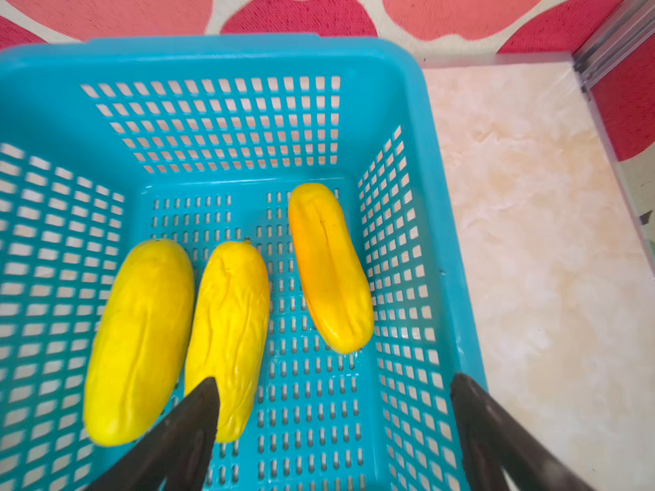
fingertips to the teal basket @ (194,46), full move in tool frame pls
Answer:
left: 82 mm, up: 109 mm and forward: 126 mm
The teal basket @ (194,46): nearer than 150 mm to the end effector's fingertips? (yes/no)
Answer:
no
